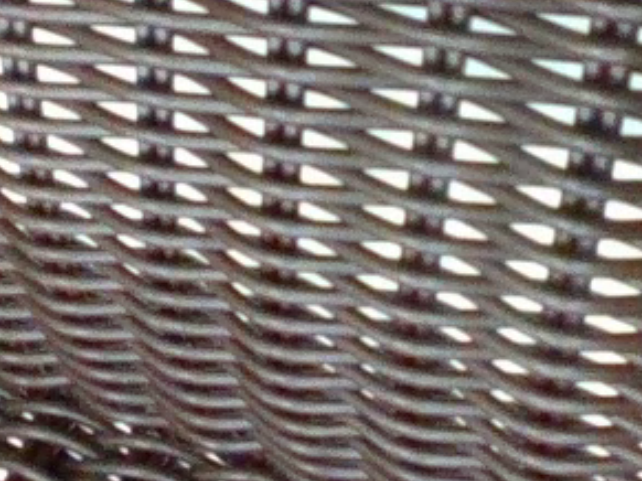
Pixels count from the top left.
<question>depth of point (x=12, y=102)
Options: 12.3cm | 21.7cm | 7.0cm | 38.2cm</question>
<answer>21.7cm</answer>
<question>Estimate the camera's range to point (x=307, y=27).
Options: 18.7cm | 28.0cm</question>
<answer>18.7cm</answer>
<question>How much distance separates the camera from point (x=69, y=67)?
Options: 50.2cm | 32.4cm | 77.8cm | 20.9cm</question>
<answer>20.9cm</answer>
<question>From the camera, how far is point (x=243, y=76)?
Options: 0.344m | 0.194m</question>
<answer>0.194m</answer>
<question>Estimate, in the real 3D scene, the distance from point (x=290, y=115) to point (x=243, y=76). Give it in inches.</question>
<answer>0.4in.</answer>
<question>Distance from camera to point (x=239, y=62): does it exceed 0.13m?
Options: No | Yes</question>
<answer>Yes</answer>
